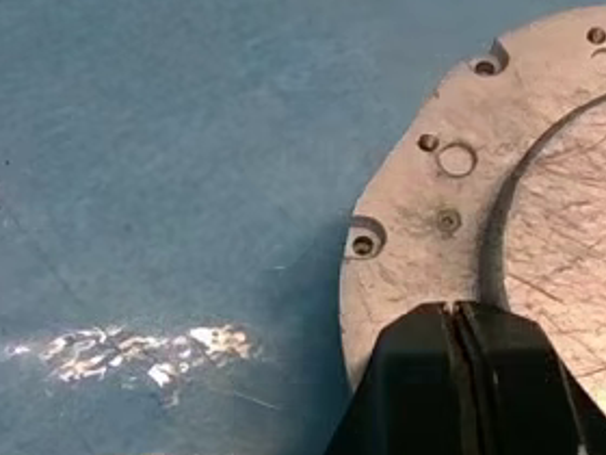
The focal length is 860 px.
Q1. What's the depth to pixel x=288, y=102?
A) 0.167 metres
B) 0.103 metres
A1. A

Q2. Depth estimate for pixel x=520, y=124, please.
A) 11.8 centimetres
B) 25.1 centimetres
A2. A

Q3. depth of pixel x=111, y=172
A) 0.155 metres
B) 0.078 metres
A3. A

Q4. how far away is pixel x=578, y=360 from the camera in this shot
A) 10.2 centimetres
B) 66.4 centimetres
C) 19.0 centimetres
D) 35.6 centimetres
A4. A

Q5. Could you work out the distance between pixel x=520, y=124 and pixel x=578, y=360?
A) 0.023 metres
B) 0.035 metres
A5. B

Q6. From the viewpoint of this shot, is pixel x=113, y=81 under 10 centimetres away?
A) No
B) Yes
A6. A

